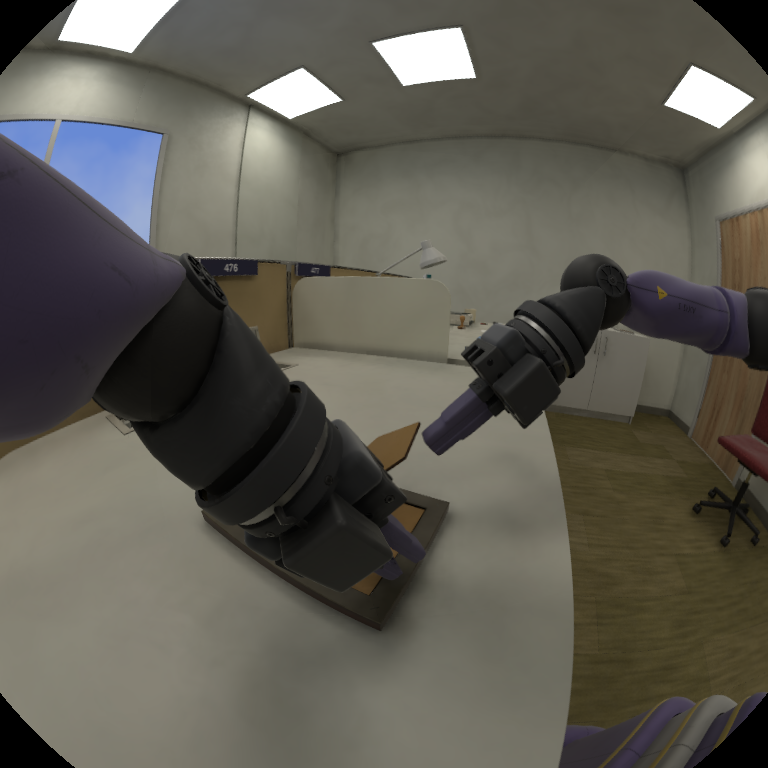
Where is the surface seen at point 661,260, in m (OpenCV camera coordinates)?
(2.713, -1.207, 1.815)

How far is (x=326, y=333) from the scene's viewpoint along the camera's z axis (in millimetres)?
981

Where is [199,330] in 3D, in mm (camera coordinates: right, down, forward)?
(-57, -17, 79)

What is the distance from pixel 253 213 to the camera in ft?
6.544

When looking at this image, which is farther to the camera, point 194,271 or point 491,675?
point 491,675

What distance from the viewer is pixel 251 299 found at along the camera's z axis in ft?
2.801

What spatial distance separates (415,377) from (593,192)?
2944 millimetres

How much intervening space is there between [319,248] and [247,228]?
3.485ft

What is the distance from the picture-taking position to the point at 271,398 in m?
0.095

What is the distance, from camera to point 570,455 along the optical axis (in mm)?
1665

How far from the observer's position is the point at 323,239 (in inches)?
117.15

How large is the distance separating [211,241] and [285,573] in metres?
2.285

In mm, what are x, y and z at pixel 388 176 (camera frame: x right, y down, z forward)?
(49, -2256, 2687)

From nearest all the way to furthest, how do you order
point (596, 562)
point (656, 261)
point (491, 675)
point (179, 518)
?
1. point (491, 675)
2. point (179, 518)
3. point (596, 562)
4. point (656, 261)

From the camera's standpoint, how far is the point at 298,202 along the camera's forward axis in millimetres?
2473

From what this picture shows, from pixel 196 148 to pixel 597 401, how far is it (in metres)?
3.761

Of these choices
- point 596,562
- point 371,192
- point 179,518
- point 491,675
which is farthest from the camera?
point 371,192

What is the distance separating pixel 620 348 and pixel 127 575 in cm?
287.2

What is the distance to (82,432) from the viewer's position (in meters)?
0.332

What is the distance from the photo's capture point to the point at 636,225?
1836 millimetres

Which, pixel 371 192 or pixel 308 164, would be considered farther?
pixel 371 192

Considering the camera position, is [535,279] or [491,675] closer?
[491,675]

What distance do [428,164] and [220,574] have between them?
3.414m
